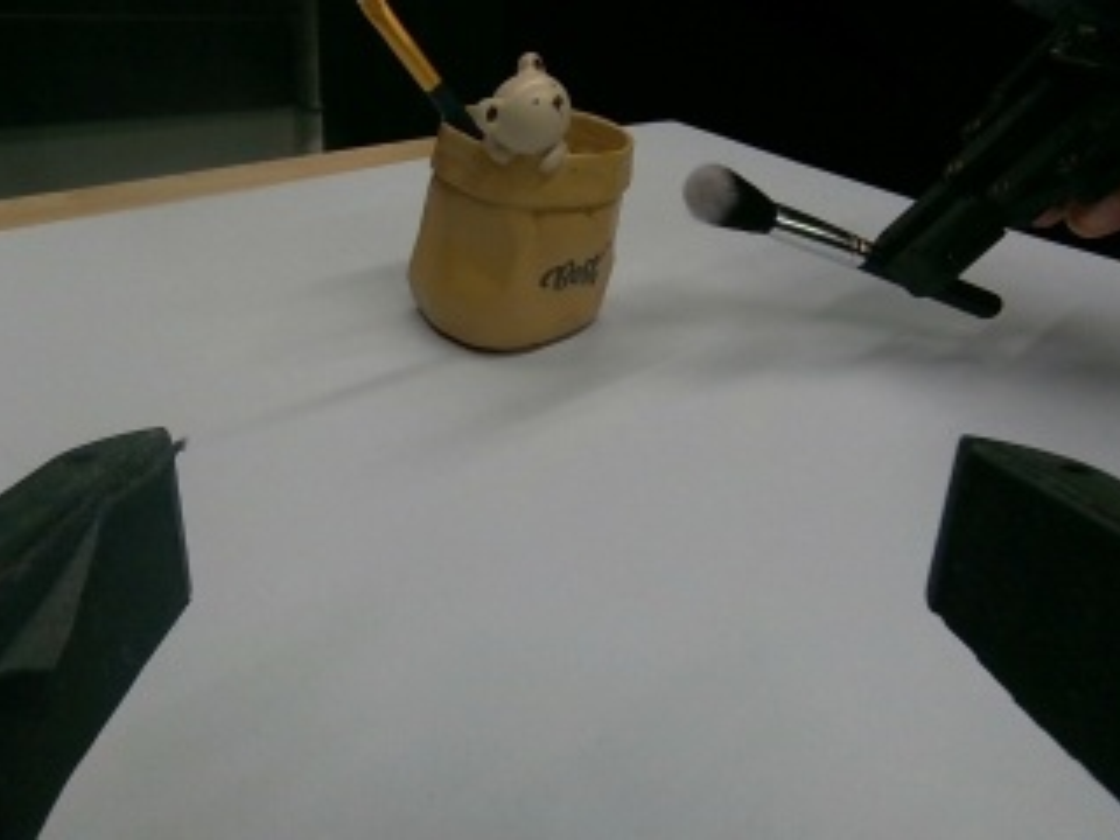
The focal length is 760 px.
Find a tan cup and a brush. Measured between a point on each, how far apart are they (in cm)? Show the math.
Tan cup: at (512, 253), depth ≈ 27.7 cm
Brush: at (446, 113), depth ≈ 27.1 cm
Gap across the image ≈ 5.5 cm
Depth gap = 27.7 - 27.1 = 0.6 cm
Distance = sqrt(gap across the image^2 + depth gap^2) = sqrt(5.5^2 + 0.6^2) = 5.5 cm
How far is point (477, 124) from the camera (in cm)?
26.7
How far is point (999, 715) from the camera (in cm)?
18.5
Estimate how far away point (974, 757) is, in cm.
17.4
